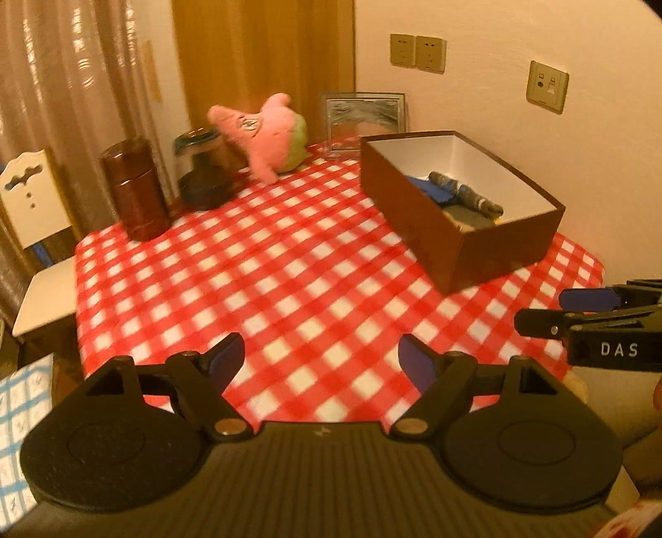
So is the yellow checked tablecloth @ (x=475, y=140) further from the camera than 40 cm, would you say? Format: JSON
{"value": null}
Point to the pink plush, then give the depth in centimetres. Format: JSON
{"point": [265, 135], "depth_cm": 62.8}
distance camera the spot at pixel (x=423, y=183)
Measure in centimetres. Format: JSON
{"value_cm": 54.8}
